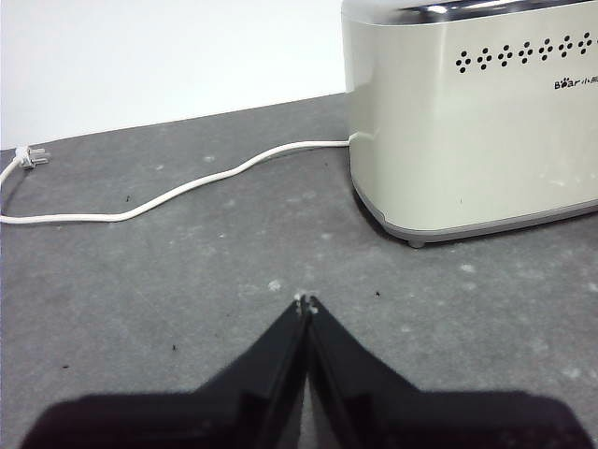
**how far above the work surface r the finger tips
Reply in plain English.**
The drop is 12 centimetres.

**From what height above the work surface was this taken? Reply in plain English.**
The camera is at 21 centimetres.

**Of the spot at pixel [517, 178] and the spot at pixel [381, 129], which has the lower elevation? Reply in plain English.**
It's the spot at pixel [517, 178].

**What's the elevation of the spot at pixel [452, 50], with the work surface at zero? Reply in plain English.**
It's 15 centimetres up.

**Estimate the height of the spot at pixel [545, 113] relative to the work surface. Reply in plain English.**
Its height is 10 centimetres.

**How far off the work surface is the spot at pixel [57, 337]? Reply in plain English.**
It's 0 centimetres up.

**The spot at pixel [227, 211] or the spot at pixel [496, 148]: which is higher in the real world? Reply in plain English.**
The spot at pixel [496, 148] is higher.

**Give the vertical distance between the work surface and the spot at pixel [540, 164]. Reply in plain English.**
It's 7 centimetres up.

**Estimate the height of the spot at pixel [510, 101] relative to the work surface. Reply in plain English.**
It's 12 centimetres up.

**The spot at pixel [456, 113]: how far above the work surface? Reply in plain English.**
It's 11 centimetres up.

